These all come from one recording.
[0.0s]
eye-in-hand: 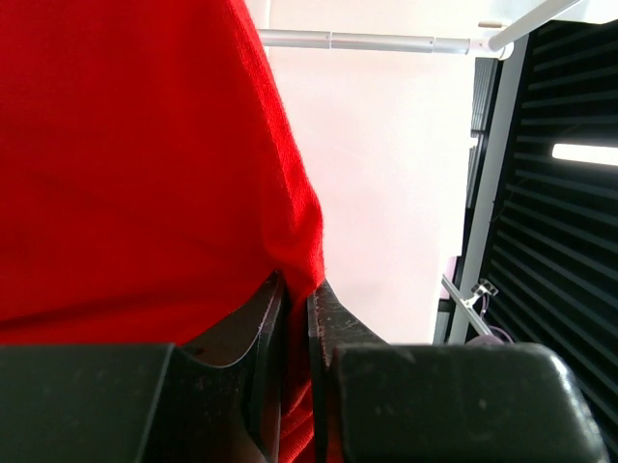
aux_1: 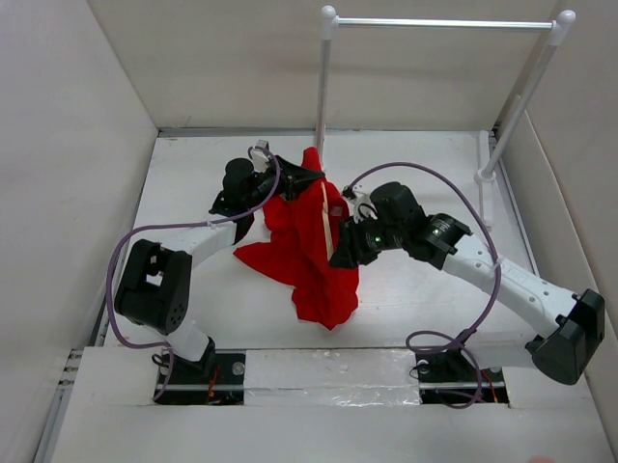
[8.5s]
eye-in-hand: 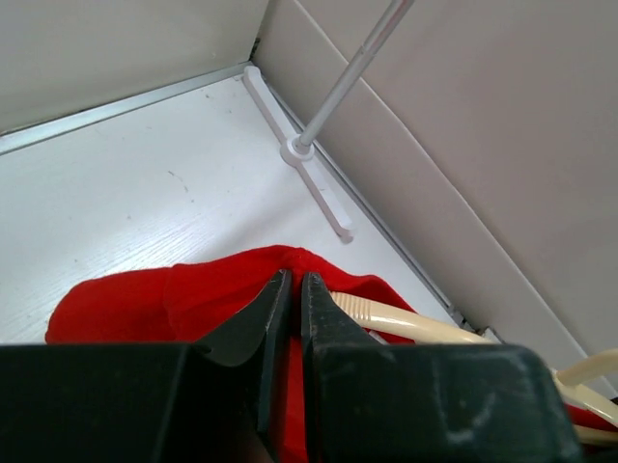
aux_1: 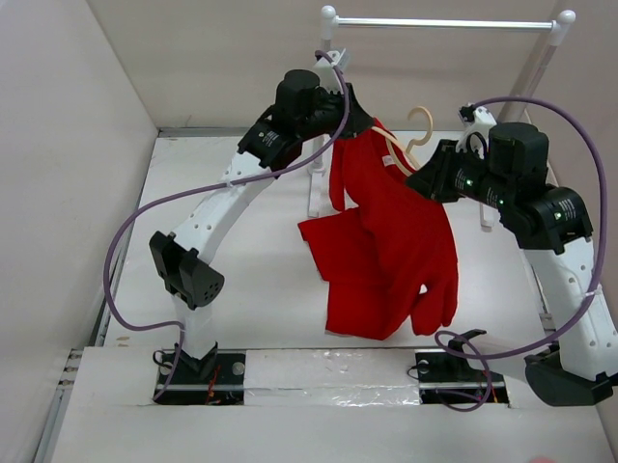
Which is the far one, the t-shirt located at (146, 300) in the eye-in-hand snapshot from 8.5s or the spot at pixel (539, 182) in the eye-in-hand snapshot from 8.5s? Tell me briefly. Looks like the spot at pixel (539, 182) in the eye-in-hand snapshot from 8.5s.
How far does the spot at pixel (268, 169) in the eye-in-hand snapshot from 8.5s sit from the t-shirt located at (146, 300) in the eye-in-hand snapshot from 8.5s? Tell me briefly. Roughly 505 millimeters.
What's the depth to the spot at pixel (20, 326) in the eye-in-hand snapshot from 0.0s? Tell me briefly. Approximately 154 millimeters.
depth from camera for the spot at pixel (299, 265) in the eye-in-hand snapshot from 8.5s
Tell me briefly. It's about 156 millimeters away.
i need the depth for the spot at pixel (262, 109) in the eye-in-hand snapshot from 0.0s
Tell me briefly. 113 millimeters from the camera.
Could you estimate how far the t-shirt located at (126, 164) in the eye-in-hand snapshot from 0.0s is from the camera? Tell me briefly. I'd say 146 millimeters.
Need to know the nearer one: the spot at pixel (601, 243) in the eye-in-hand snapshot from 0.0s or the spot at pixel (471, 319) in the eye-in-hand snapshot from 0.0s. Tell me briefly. The spot at pixel (471, 319) in the eye-in-hand snapshot from 0.0s is closer.
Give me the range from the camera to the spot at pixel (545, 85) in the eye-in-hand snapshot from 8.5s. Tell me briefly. 503 millimeters or so.
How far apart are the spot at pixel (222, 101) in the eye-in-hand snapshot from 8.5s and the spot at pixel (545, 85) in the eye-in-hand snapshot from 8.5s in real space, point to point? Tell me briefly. About 505 millimeters.
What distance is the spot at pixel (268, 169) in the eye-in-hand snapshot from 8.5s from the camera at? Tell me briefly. Looks like 661 millimeters.
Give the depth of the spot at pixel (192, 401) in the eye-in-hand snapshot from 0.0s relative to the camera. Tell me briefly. Close to 41 millimeters.
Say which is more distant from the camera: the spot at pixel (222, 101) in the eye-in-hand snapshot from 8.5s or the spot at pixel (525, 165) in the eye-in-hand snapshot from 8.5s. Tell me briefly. The spot at pixel (222, 101) in the eye-in-hand snapshot from 8.5s is the farther one.
